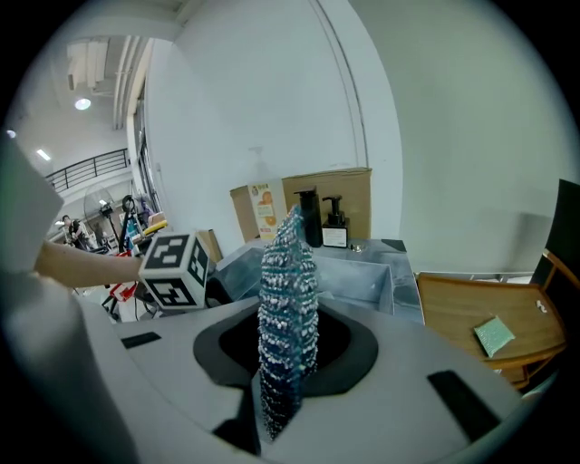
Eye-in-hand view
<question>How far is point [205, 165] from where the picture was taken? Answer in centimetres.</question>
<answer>About 69.2 centimetres.</answer>
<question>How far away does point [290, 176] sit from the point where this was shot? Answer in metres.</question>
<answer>About 0.472 metres.</answer>
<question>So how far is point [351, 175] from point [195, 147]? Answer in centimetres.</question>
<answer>About 91.5 centimetres.</answer>
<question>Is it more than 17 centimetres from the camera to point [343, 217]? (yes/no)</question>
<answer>Yes.</answer>
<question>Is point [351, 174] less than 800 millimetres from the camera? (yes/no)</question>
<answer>Yes.</answer>
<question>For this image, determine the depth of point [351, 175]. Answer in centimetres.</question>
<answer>About 34.8 centimetres.</answer>
